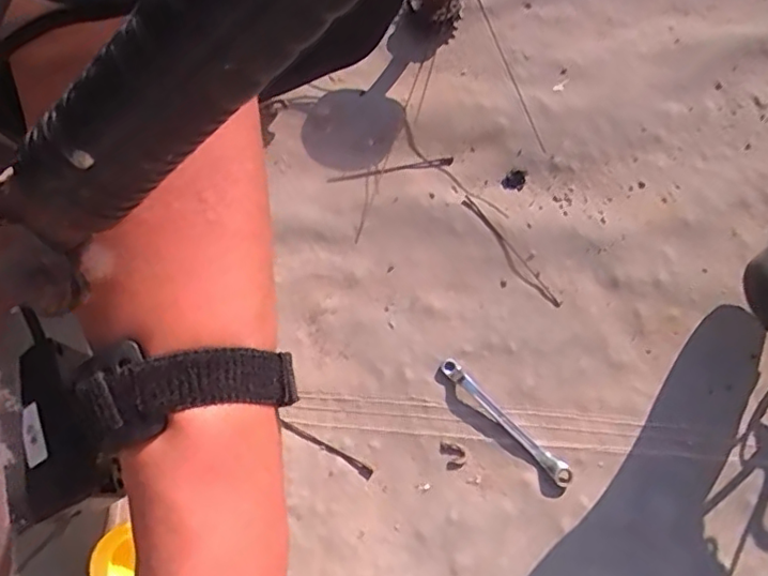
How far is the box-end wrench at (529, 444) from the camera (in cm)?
53.8
